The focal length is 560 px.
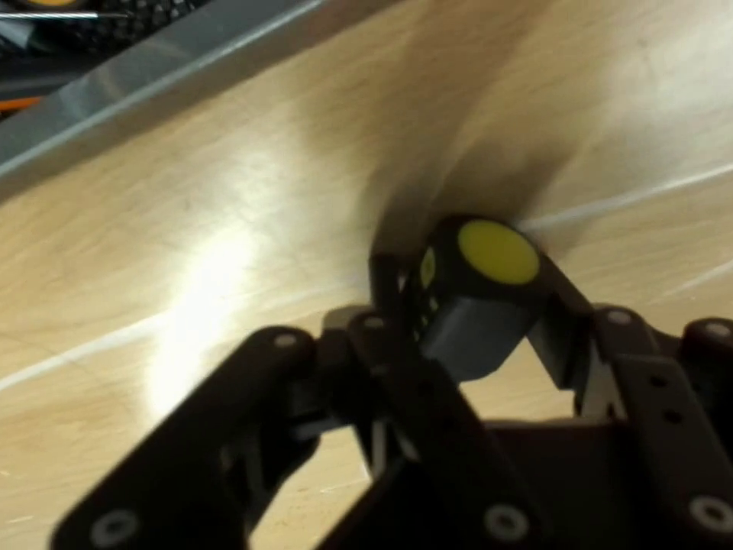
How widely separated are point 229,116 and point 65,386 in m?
0.128

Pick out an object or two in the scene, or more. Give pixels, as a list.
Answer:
- small yellow badge (427, 266)

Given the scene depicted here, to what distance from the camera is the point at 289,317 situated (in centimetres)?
18.4

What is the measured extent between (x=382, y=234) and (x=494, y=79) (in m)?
0.053

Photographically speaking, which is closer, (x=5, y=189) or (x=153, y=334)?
(x=5, y=189)

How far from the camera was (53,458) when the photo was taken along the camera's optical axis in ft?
0.786

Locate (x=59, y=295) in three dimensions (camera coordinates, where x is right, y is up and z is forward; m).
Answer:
(-0.094, -0.006, 0.174)

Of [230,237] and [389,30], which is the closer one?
[389,30]

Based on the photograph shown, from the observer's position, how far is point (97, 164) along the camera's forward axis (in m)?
0.144

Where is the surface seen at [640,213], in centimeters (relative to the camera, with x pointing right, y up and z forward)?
(8.1, 1.8, 16.3)

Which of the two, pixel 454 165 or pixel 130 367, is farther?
pixel 130 367

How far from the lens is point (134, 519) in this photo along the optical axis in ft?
0.256

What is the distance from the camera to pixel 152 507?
3.14 inches

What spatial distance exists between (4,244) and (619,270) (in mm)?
184

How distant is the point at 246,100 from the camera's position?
134 mm

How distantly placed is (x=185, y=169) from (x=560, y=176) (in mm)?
100

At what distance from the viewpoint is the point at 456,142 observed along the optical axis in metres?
0.144

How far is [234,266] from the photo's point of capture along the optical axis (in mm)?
169
